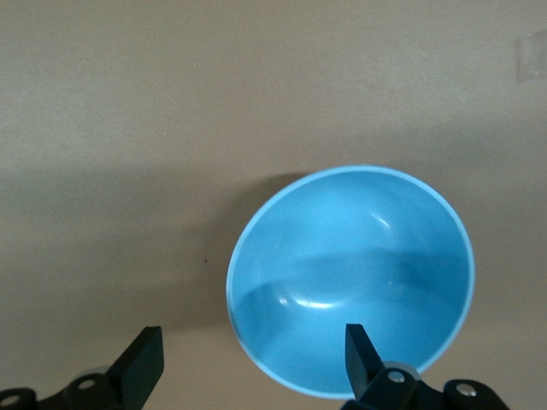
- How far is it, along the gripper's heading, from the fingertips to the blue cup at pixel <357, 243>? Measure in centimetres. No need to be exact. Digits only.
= 6
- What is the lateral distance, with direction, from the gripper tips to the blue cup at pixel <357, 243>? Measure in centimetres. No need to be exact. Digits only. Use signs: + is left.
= -6
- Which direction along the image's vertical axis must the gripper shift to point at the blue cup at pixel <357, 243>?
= up
